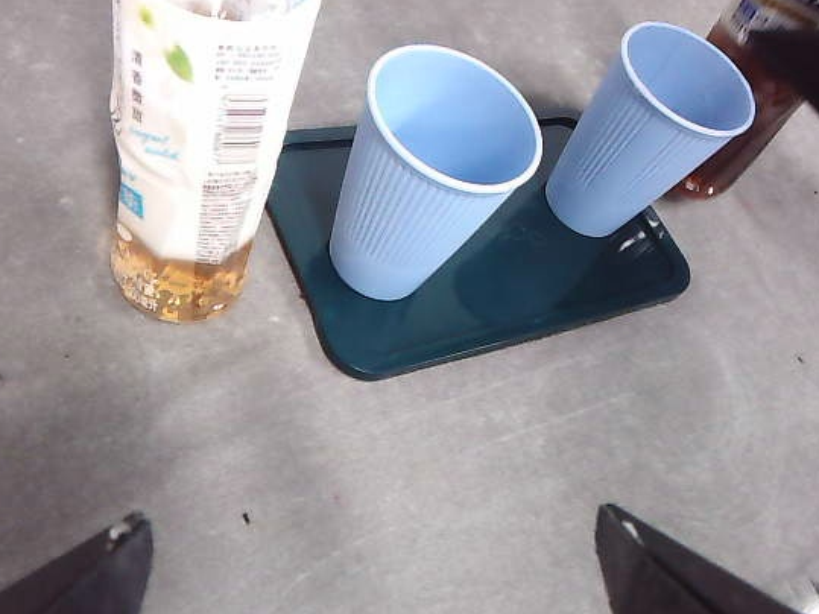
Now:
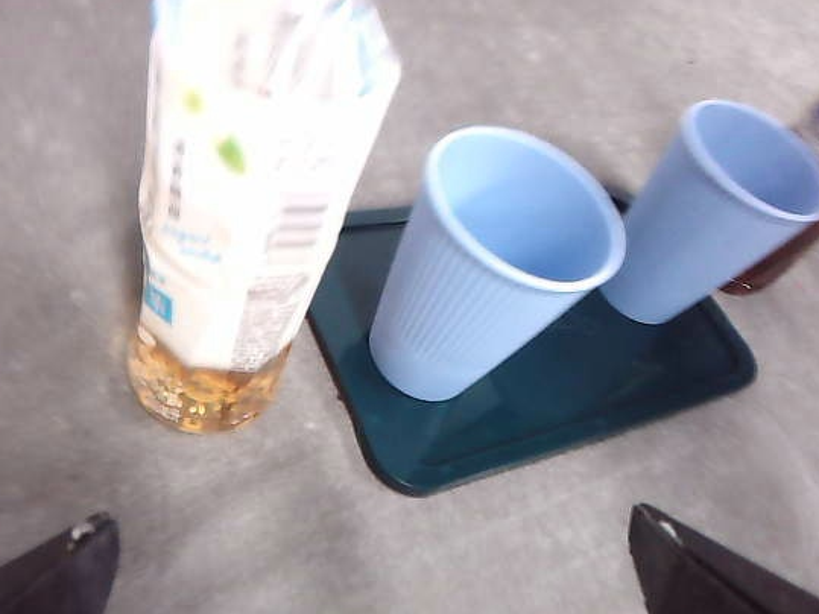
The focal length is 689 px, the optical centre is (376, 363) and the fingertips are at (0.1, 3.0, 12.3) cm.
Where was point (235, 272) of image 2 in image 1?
[191, 169]
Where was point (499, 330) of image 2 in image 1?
[436, 232]
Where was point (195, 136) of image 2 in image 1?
[149, 46]
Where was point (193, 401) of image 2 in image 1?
[170, 294]
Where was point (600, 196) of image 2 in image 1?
[524, 108]
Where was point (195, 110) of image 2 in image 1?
[148, 24]
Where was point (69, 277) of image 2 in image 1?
[58, 184]
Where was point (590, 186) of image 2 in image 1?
[515, 99]
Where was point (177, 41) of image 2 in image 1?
out of view
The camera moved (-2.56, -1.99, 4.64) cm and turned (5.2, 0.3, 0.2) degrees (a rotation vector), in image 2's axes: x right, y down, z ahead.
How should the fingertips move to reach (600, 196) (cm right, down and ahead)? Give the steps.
Same point in image 1: (524, 108)
Lens distortion: small
Without the rotation = (524, 108) rotated by (-5.2, -0.3, -0.2) degrees = (515, 177)
Shift in x = 515 − 600 = -85 px
Pixels from centre = 515 − 376 = 139 px
Depth = (focal length × move right − pixels from centre × move ahead) / shift = (689 × (-2.56) − 139 × 4.64) / (-85) = (-1763.84 − 644.96) / (-85) = -2408.8 / (-85) = 28.3 cm
Right of the camera = (x − centre x) × depth / focal length = (600 − 376) × 28.3 / 689 = 9.2 cm
Down from the camera = (y − centre y) × depth / focal length = (196 − 363) × 28.3 / 689 = -6.9 cm
From the fingertips = (right, down, depth) − fingertips = (9.2, -6.9, 28.3) − (0.1, 3.0, 12.3) = (9.1, -9.9, 16.0) cm
Would closing now pinch that exact spot? no
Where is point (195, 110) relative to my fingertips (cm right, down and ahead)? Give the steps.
Same point in image 1: (148, 24)
Lens distortion: small
Without the rotation = (148, 24) rotated by (-5.2, -0.3, -0.2) degrees = (152, 99)
Shift in x = 152 − 195 = -43 px
Pixels from centre = 152 − 376 = -224 px
Depth = (focal length × move right − pixels from centre × move ahead) / shift = (689 × (-2.56) − (-224) × 4.64) / (-43) = (-1763.84 − (-1039.36)) / (-43) = -724.48 / (-43) = 16.8 cm
Right of the camera = (x − centre x) × depth / focal length = (195 − 376) × 16.8 / 689 = -4.4 cm
Down from the camera = (y − centre y) × depth / focal length = (110 − 363) × 16.8 / 689 = -6.2 cm
From the fingertips = (right, down, depth) − fingertips = (-4.4, -6.2, 16.8) − (0.1, 3.0, 12.3) = (-4.5, -9.2, 4.5) cm
Would closing now pinch that exact spot? no
